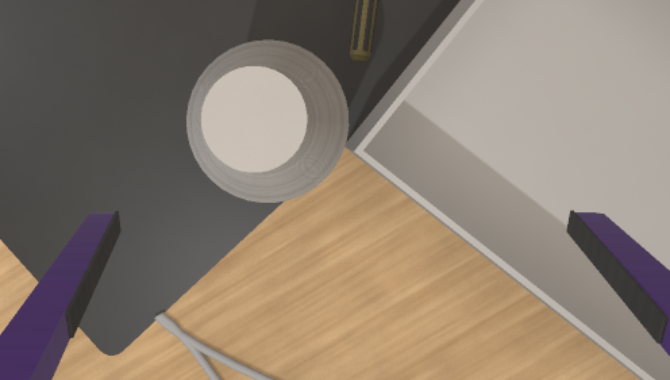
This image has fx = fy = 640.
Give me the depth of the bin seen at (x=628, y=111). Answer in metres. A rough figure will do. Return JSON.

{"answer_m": 0.36}

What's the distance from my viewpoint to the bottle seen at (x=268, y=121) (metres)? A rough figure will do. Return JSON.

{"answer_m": 0.18}

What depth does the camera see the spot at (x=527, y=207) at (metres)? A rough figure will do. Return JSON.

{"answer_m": 0.36}

